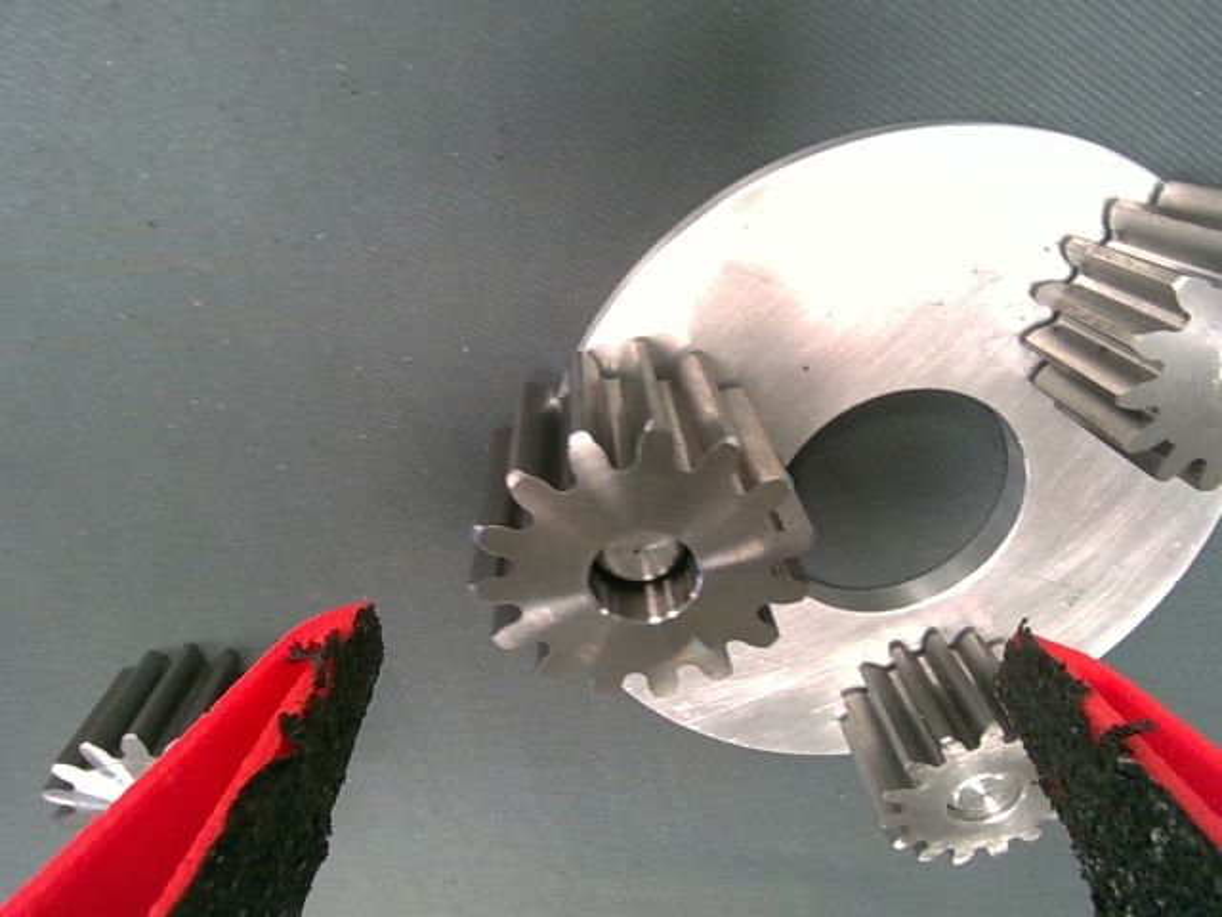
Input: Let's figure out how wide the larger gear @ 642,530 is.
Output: 46 mm
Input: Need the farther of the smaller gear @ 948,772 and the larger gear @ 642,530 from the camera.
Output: the smaller gear
